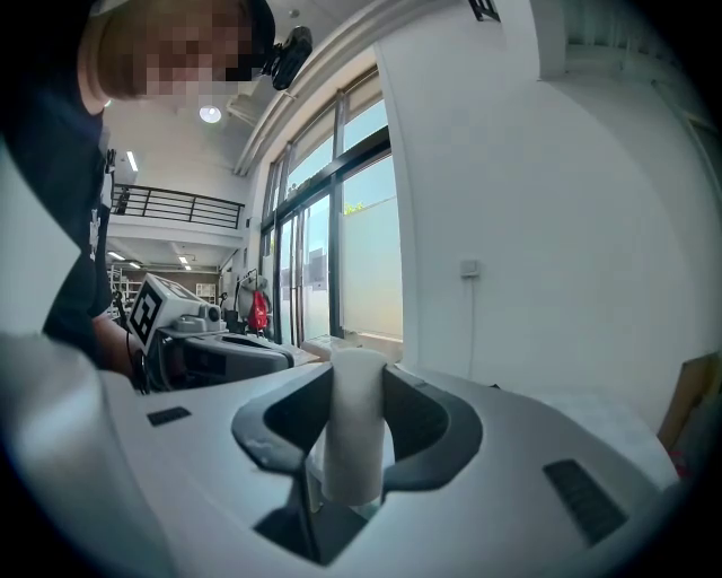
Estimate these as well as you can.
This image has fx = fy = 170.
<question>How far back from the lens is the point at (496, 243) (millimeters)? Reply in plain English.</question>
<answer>About 687 millimeters.</answer>
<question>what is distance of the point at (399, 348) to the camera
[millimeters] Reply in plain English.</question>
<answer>Maybe 1409 millimeters.</answer>
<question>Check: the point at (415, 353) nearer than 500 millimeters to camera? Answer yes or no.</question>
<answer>No.</answer>
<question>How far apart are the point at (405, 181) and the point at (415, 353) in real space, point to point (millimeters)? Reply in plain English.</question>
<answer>About 1086 millimeters.</answer>
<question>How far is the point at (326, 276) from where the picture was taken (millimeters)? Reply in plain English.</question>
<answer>1988 millimeters or so.</answer>
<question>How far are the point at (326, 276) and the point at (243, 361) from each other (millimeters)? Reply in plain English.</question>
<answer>My estimate is 1902 millimeters.</answer>
